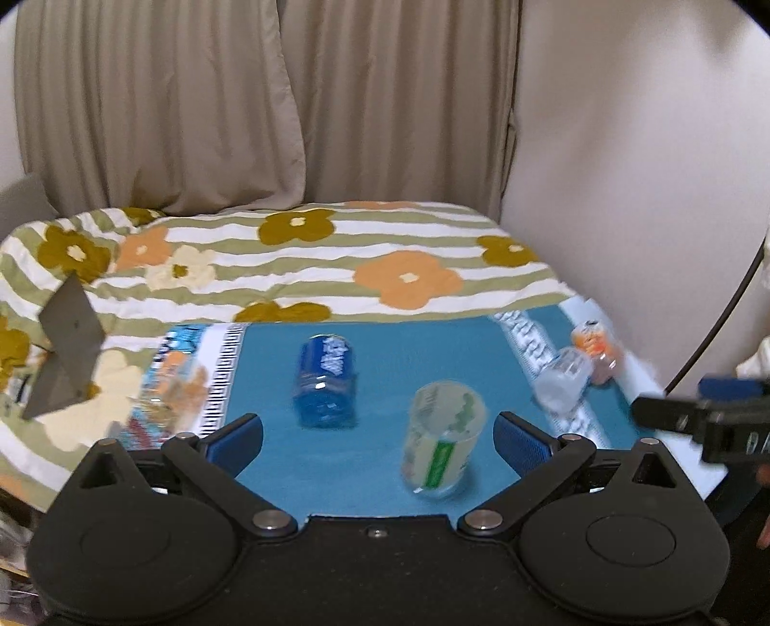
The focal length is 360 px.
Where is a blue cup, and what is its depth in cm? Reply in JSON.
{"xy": [327, 383], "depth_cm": 35.6}
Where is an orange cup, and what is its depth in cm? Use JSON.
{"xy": [595, 346], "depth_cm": 42.5}
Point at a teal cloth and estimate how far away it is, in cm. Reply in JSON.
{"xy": [394, 357], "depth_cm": 47.6}
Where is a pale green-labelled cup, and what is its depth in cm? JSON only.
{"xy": [445, 440], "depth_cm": 26.1}
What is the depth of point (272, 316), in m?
0.832
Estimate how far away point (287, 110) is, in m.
1.073
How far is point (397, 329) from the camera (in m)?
0.520
